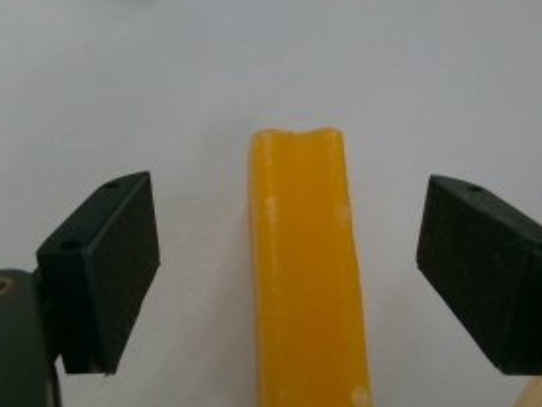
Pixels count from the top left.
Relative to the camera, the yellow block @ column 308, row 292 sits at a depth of 4.8 in.
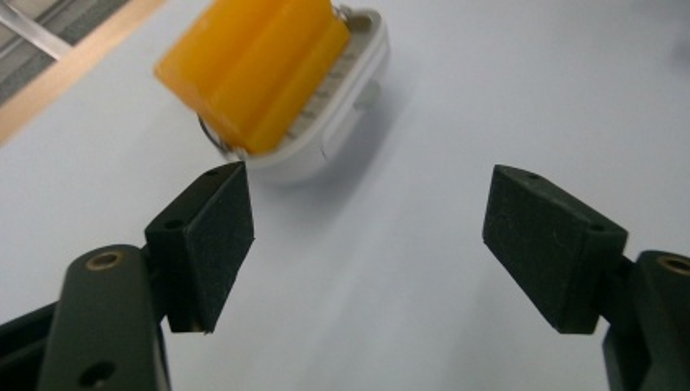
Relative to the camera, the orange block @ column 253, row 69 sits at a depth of 7.4 in.
